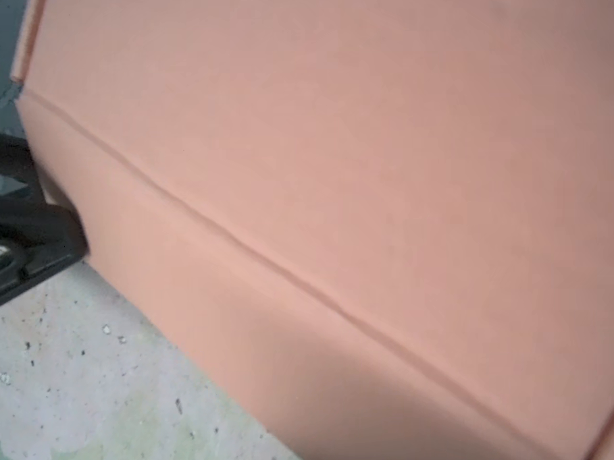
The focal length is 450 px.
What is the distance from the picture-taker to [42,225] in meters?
0.121

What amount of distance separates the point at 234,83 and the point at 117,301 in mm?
112

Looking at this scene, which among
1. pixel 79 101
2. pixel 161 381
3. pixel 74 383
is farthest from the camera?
pixel 74 383

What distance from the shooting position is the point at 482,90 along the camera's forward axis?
0.192ft

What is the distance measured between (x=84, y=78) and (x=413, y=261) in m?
0.084

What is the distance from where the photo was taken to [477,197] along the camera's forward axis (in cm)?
5.9

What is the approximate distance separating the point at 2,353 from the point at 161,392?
0.098m

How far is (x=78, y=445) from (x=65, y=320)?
0.044 metres

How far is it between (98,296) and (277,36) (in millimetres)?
131

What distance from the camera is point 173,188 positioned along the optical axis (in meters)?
0.094

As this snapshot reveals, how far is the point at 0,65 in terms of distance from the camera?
218mm

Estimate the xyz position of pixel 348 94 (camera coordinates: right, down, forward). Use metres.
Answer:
(0.007, -0.019, 0.070)

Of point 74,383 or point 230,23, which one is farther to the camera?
point 74,383

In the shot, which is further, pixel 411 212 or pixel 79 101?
pixel 79 101

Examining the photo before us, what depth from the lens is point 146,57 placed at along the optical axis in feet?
0.320

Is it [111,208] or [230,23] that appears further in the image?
[111,208]

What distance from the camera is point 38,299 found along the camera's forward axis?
0.198 m

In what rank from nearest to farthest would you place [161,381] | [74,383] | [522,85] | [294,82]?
[522,85], [294,82], [161,381], [74,383]

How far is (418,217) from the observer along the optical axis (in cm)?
6.4

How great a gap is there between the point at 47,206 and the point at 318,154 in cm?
8.1

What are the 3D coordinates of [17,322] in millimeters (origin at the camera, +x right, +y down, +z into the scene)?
(-117, 36, 206)

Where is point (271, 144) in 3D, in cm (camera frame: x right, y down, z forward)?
(-0.5, -1.3, 8.0)

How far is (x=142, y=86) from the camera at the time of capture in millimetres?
98
